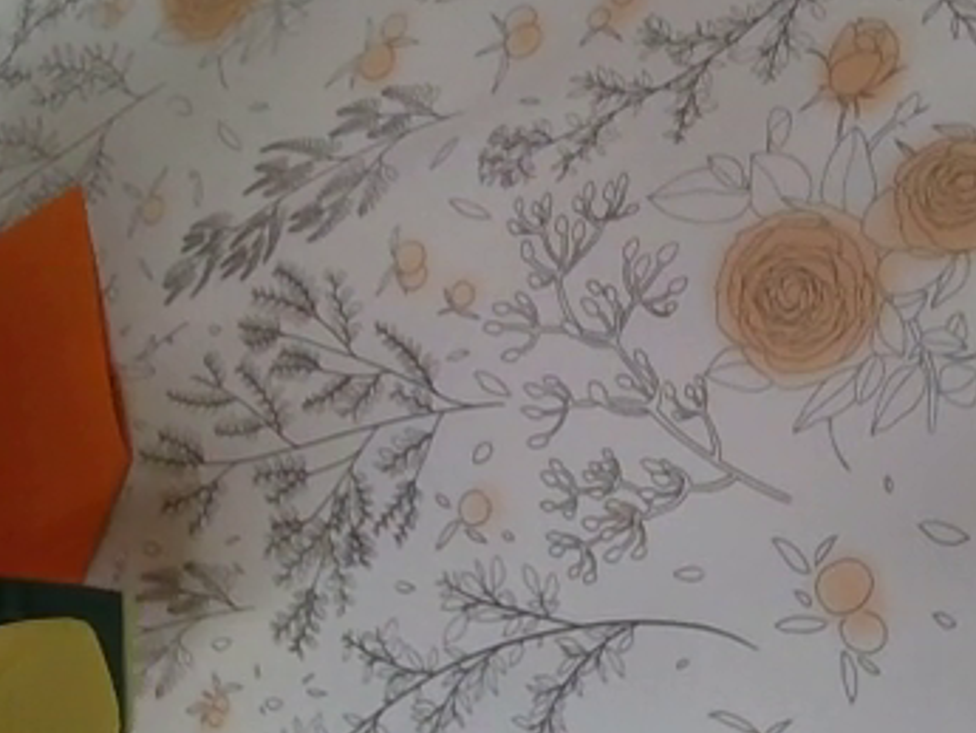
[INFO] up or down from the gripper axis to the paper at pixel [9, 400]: down
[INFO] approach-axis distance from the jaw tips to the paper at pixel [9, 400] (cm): 22.6
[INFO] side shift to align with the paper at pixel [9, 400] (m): 0.199 to the left
